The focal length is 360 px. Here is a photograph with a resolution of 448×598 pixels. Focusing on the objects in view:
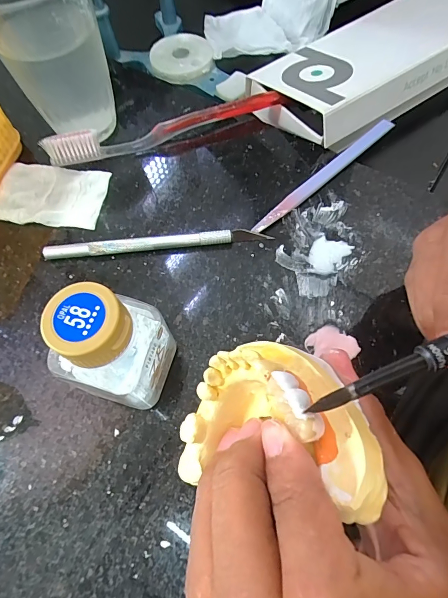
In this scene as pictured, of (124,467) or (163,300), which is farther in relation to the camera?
(163,300)

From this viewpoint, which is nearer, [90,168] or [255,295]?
[255,295]

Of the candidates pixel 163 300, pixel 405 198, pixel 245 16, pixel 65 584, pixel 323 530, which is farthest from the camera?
pixel 245 16

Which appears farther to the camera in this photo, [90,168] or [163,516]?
[90,168]

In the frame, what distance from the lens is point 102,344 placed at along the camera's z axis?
0.126 m

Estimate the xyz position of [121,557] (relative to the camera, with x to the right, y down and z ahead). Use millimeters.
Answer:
(-46, 115, 159)

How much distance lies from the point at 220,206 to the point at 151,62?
172 millimetres

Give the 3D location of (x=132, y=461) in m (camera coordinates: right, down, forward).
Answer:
(-0.045, 0.079, 0.175)

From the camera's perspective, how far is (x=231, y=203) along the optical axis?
23.8cm

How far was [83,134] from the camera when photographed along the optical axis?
24.0 centimetres

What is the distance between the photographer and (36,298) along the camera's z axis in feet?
0.704

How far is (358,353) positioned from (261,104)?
0.627 ft

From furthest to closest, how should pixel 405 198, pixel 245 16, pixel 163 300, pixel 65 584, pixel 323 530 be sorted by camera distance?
1. pixel 245 16
2. pixel 405 198
3. pixel 163 300
4. pixel 65 584
5. pixel 323 530

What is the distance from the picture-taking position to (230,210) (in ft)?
0.772

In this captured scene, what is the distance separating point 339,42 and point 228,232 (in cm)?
19.7

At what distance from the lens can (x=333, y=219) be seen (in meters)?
0.228

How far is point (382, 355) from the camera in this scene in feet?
0.624

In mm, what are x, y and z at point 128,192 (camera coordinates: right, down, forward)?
(-66, -73, 246)

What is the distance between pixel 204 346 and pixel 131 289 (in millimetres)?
58

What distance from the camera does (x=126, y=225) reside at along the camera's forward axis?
233mm

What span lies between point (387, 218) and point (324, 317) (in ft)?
0.271

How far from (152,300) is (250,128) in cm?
15.4

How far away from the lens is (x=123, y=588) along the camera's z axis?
0.505 feet
